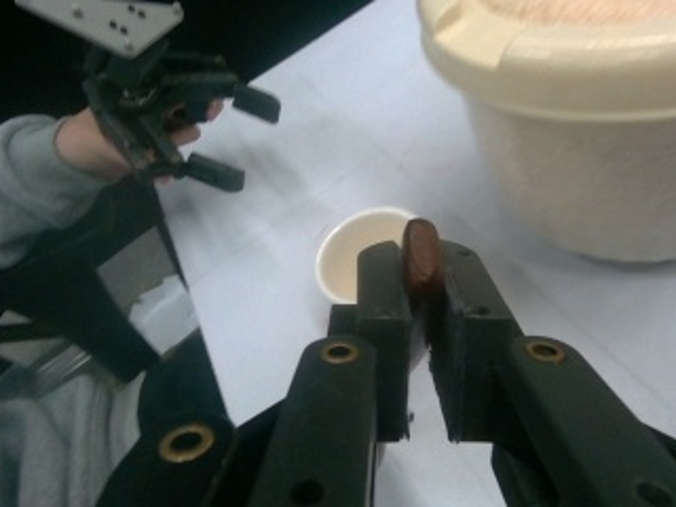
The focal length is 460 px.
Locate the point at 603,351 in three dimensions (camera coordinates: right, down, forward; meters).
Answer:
(0.138, 0.051, 0.228)

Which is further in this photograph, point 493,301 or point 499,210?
point 499,210

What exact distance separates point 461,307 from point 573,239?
0.613 ft

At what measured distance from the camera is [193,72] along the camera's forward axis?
0.379 m

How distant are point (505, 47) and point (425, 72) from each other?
0.288 meters

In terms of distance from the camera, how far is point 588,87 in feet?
0.476

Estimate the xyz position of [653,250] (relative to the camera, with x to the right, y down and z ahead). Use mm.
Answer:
(156, -2, 214)

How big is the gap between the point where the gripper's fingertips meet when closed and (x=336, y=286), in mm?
140

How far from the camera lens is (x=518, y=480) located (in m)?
0.067

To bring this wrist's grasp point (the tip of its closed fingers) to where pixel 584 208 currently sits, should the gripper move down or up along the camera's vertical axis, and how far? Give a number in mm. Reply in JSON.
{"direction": "up", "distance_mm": 28}

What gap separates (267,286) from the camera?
35.6cm

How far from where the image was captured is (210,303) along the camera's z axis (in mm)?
370

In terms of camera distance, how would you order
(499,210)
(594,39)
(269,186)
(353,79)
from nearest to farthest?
(594,39) < (499,210) < (269,186) < (353,79)

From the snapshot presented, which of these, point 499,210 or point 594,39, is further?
point 499,210

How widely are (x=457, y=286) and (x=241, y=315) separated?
28.2 centimetres

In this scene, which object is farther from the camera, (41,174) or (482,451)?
(41,174)

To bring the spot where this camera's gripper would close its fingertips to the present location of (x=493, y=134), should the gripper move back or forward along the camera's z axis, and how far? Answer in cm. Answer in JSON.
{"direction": "forward", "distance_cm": 10.6}

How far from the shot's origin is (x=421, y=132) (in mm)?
386

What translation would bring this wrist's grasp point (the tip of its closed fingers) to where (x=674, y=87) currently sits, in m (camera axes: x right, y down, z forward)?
(0.088, -0.058, 0.023)

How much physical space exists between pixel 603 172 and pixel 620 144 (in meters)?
0.017

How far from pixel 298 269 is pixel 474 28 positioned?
0.218 metres

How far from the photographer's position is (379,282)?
9.1 cm

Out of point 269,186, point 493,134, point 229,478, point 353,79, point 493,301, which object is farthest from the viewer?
point 353,79

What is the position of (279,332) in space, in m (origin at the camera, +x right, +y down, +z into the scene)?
(-0.040, 0.055, 0.324)

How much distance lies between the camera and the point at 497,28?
0.170m

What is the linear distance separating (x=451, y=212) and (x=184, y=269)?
0.759ft

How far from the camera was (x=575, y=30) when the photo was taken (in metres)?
0.146
